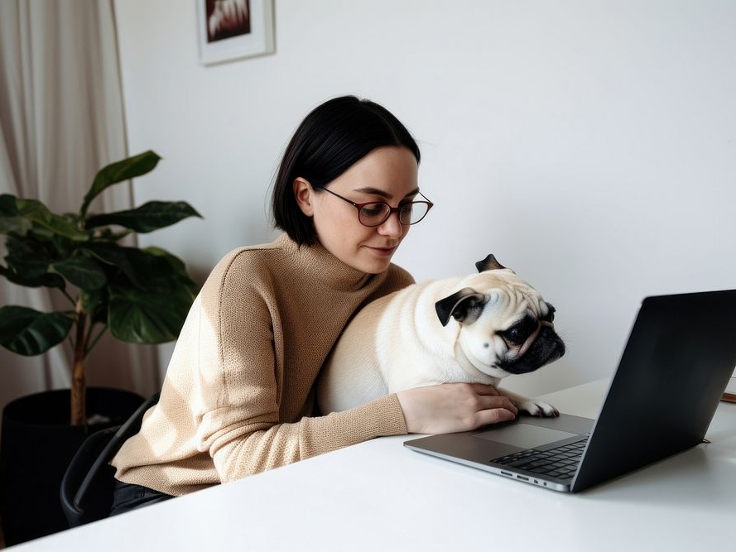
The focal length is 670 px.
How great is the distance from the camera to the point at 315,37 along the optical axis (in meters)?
2.04

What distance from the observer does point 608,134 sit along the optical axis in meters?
1.48

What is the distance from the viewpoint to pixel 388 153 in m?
1.18

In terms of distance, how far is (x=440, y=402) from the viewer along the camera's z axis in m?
1.00

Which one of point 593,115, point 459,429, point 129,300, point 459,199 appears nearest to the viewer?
point 459,429

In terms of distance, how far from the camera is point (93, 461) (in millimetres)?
1377

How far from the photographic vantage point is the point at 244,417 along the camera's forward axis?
3.38 feet

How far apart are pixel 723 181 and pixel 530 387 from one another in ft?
2.26

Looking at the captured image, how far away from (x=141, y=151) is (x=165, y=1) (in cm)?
59

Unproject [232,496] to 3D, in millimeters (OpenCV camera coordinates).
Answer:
(-145, 237, 717)

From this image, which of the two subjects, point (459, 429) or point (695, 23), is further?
point (695, 23)

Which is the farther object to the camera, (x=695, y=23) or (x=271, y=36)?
(x=271, y=36)

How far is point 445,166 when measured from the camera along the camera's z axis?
177cm

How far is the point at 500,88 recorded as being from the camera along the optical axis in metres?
1.64

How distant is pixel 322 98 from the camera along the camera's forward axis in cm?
204

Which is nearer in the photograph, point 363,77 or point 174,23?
point 363,77

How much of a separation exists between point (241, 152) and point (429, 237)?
835 millimetres

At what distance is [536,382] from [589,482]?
3.18 feet

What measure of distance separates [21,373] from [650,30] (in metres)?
2.34

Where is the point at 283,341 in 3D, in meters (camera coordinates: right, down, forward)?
(-0.15, 0.12, 1.19)

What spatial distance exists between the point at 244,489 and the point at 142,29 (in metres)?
2.35

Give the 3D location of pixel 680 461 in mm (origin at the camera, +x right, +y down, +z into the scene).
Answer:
(420, 249, 884)

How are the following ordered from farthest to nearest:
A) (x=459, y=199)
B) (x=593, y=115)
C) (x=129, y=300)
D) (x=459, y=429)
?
(x=129, y=300) → (x=459, y=199) → (x=593, y=115) → (x=459, y=429)
